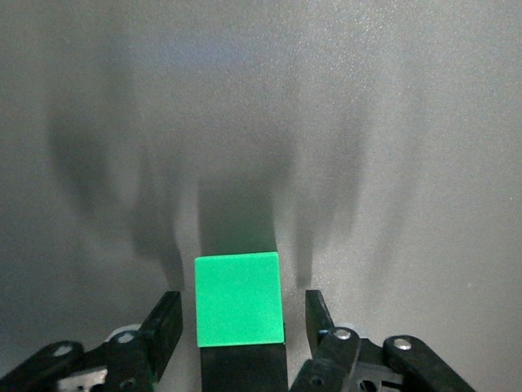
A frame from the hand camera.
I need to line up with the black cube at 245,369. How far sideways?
3 millimetres right

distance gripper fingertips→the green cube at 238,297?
roughly 41 millimetres

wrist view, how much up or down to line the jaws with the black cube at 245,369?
5 millimetres down

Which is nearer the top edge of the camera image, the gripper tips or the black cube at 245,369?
the gripper tips

